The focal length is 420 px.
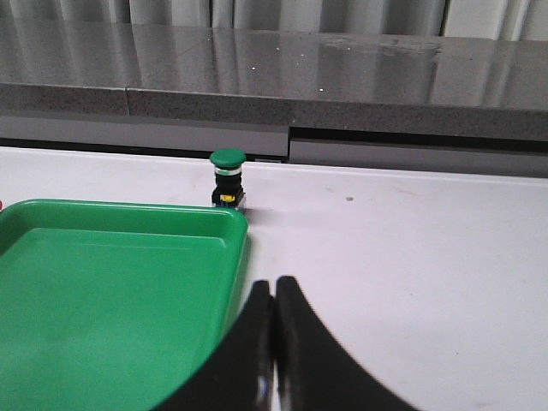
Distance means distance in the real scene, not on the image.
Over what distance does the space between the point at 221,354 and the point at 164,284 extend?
1.039 feet

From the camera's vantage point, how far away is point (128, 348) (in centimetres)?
31.6

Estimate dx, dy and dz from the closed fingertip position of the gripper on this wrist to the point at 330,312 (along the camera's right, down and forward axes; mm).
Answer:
(46, 66, 238)

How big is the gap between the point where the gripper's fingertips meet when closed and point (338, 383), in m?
0.05

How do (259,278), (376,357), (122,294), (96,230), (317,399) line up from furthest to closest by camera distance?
(96,230) > (259,278) > (122,294) > (376,357) > (317,399)

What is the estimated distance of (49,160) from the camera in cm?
59.9

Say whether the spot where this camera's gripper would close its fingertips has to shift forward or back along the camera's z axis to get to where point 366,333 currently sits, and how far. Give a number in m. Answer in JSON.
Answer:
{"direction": "forward", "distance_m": 0.218}

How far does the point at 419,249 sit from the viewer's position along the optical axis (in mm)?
434

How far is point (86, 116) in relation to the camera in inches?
23.94

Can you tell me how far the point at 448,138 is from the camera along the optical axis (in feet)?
1.89

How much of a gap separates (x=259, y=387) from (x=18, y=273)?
394 mm

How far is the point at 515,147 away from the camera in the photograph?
574 mm

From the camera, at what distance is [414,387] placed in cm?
29.4

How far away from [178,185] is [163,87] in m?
0.14

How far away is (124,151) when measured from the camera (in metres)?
0.64

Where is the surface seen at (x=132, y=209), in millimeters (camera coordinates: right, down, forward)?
(-144, 14, 440)

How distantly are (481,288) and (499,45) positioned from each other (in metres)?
0.78

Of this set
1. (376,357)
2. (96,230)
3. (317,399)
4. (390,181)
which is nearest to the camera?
(317,399)

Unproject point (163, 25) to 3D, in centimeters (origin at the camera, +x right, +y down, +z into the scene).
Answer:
(-26.4, -42.0, 104.7)

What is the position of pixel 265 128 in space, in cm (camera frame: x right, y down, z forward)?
(-0.9, -9.4, 59.2)

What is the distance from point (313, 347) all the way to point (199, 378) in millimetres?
22

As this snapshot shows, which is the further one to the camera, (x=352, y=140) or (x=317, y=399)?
(x=352, y=140)

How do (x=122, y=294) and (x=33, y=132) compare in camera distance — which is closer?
(x=122, y=294)

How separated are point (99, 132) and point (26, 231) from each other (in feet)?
0.73

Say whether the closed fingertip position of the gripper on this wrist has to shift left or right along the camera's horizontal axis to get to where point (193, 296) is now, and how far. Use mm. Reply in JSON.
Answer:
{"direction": "left", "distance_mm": 70}

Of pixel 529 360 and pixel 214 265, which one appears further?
pixel 214 265

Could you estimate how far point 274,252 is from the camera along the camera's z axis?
42.5 cm
